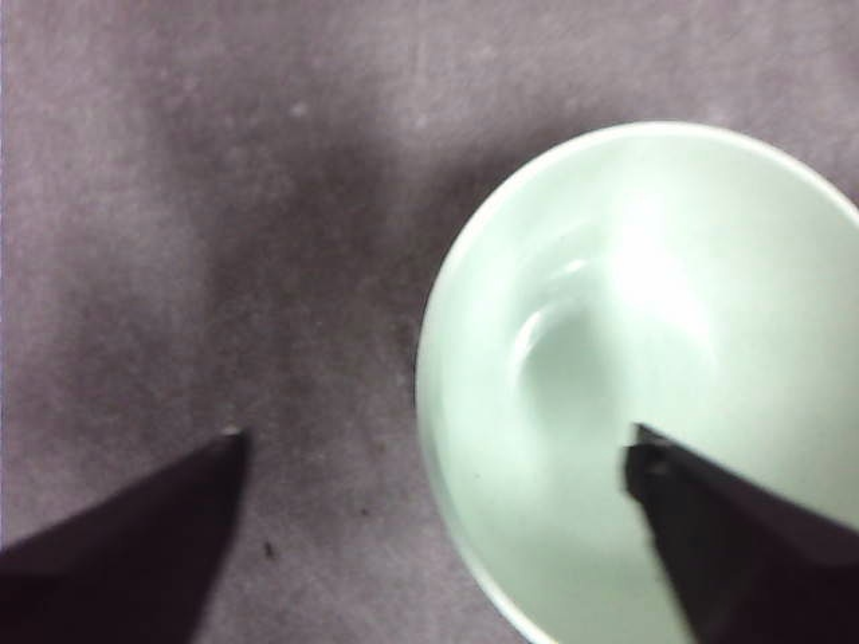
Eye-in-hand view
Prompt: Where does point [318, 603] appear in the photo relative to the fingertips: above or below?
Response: below

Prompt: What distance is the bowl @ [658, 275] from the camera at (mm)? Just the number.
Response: 206

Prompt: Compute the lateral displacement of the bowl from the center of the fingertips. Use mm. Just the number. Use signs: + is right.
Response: 74

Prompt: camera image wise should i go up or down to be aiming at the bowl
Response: up

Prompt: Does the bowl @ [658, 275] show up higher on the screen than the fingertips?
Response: yes

